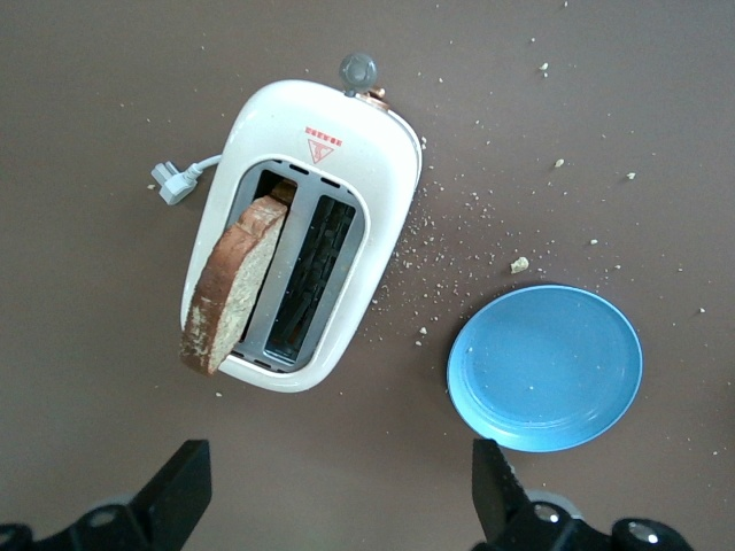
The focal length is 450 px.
please estimate depth for the point at [618, 445]
In centimeters, please. Tell me briefly.
Answer:
Around 51.1 centimetres.
please estimate depth for the point at [665, 358]
In centimeters, please. Tell me briefly.
Answer:
Around 47.1 centimetres.
please estimate depth for the point at [106, 152]
In centimeters, please. Tell me briefly.
Answer:
Around 45.4 centimetres.
please estimate depth for the point at [350, 468]
In centimeters, please. Tell me briefly.
Answer:
Around 55.7 centimetres.
please estimate depth for the point at [349, 459]
In centimeters, please. Tell me briefly.
Answer:
Around 55.3 centimetres.
